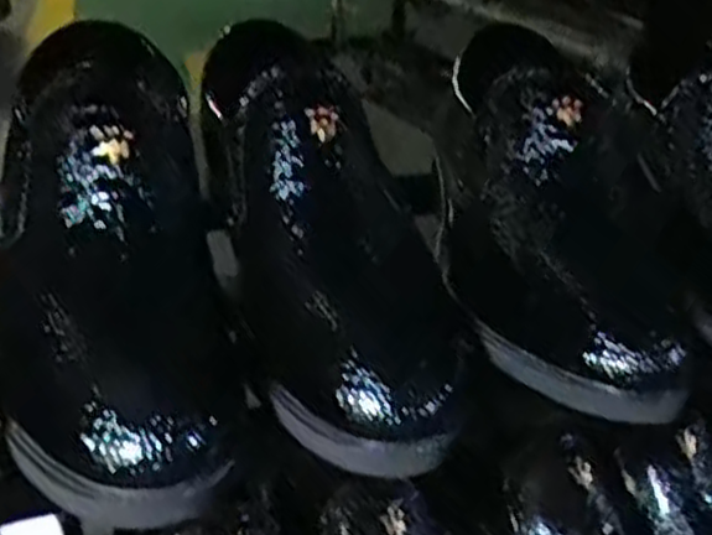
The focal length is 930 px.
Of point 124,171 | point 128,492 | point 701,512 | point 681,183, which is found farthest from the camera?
point 701,512

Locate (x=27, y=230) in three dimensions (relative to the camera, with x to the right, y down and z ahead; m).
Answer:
(-0.125, -0.014, 0.366)

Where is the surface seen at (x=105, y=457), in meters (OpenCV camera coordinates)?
(-0.076, 0.058, 0.288)

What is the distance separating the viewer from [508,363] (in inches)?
15.09

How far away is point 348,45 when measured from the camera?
2.78 m

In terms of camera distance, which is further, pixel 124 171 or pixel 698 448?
pixel 698 448

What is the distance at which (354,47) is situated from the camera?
109.56 inches

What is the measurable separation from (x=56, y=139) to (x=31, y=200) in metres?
0.03

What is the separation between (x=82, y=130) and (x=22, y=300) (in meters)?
0.07

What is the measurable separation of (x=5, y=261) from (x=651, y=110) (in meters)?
0.33

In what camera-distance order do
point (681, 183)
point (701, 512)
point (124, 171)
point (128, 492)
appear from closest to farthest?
point (128, 492)
point (124, 171)
point (681, 183)
point (701, 512)

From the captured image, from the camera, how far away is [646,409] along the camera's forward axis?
0.34 m

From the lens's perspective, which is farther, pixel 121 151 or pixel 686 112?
pixel 686 112

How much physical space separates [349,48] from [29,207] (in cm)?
250.5

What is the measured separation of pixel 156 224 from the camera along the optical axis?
35.9 centimetres

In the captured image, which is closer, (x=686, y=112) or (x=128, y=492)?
(x=128, y=492)

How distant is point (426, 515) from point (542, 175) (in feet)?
0.79

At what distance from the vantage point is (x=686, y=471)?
595 millimetres

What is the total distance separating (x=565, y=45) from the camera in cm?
218.3

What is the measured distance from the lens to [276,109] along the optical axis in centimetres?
39.5

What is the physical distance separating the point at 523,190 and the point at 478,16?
191.5 cm

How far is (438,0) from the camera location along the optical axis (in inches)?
90.99

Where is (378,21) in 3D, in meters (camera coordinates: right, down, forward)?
(0.062, -0.674, 2.580)
